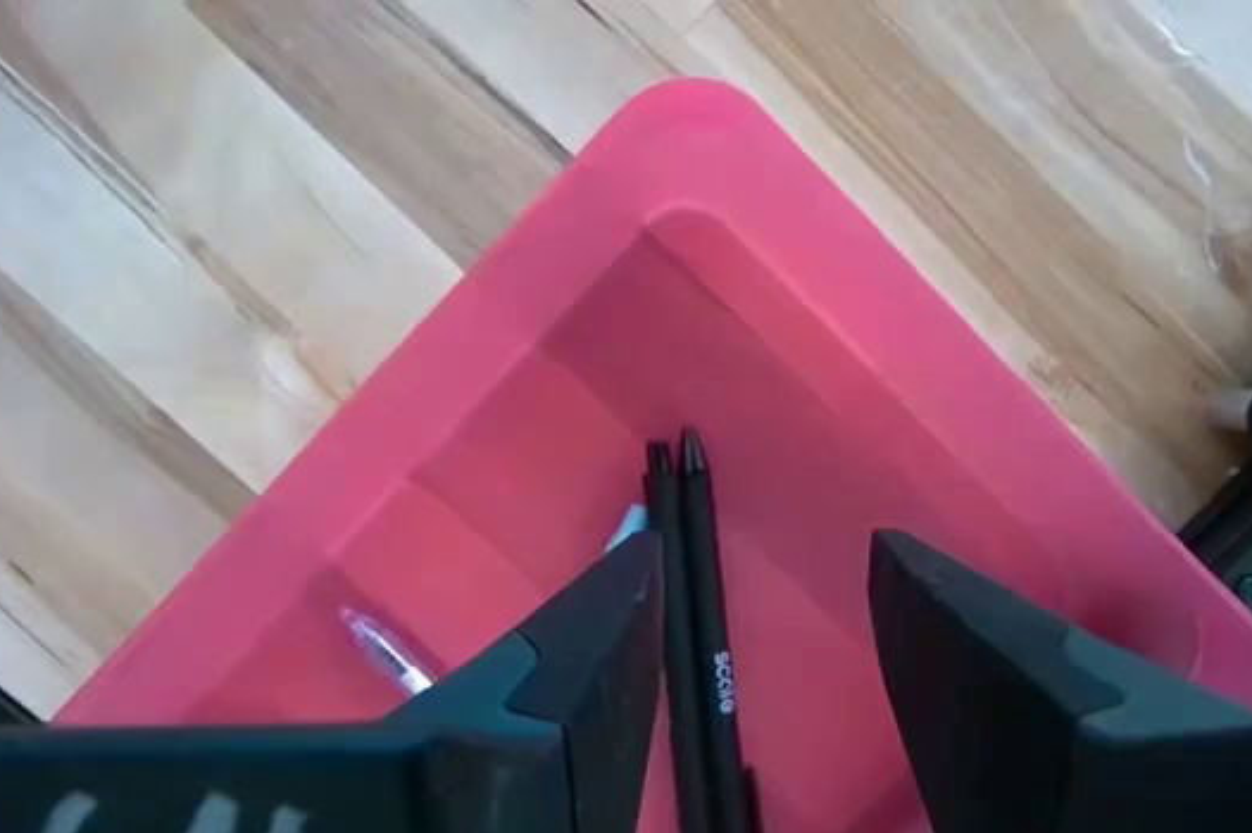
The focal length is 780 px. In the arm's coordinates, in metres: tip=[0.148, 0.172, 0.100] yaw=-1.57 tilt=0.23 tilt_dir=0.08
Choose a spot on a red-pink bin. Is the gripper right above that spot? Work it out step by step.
Red-pink bin: pixel (712, 405)
Where the gripper would land: (748, 445)
Offset right in the picture ≈ -0.010 m
Offset up in the picture ≈ 0.012 m
Picture right, in the arm's axes = (cos(yaw), sin(yaw)) = (cos(-1.57), sin(-1.57)) = (0.001, -1.000)
Picture up, in the arm's axes = (-sin(yaw), cos(yaw)) = (1.000, 0.001)
Move = offset right × picture right + offset up × picture up = -0.010 × (0.001, -1.000) + 0.012 × (1.000, 0.001) = (0.012, 0.010) m
Goal = tip + move = (0.148, 0.172) + (0.012, 0.010) = (0.160, 0.182) m
Length of the move = √(0.012² + 0.010²) = 0.016 m
Lined up (within 0.02 m)? 0.016 < 0.02, so yes
